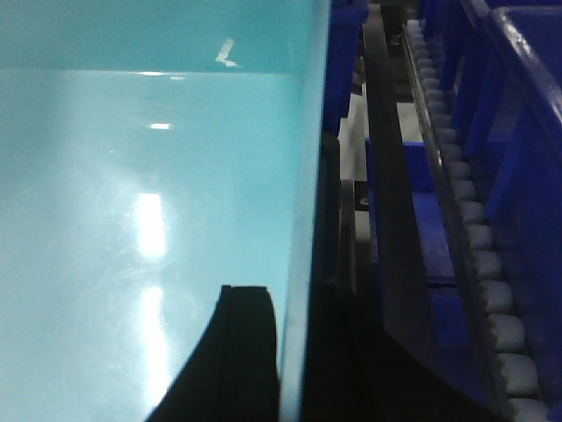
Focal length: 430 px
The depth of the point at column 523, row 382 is thirty-four centimetres.
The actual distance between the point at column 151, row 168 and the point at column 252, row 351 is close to fourteen centimetres.
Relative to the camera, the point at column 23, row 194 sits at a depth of twenty-one centimetres.
